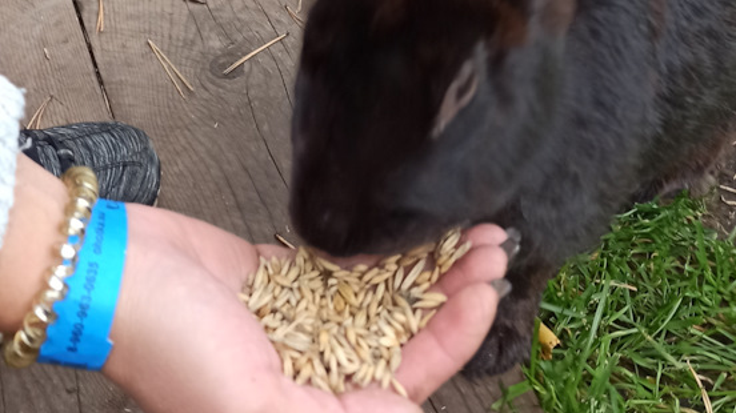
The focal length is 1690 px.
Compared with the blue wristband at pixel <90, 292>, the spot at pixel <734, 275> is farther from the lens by 211mm.
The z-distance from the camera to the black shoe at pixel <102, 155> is 781mm.
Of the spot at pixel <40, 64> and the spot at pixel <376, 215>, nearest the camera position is the spot at pixel <376, 215>.
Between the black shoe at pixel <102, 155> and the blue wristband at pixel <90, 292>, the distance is 214mm.
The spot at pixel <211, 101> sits 845mm from the camera.
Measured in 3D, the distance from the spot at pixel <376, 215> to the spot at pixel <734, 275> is 240mm.
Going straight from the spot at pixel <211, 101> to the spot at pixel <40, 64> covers 96mm.
